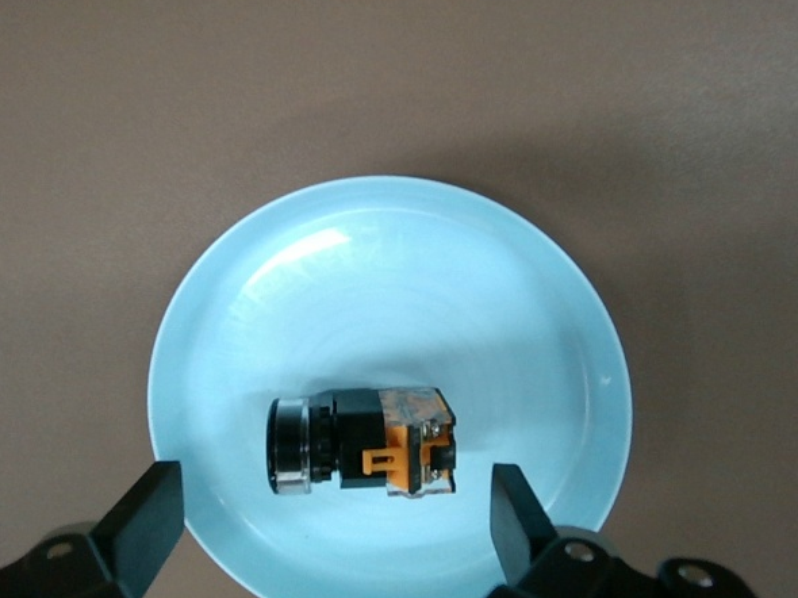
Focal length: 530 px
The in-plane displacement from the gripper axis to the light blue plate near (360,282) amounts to 7 millimeters right and 63 millimeters up.
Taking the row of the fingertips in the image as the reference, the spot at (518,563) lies below it.
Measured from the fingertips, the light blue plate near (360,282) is 79 millimeters away.
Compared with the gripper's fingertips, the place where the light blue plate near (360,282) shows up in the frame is higher.
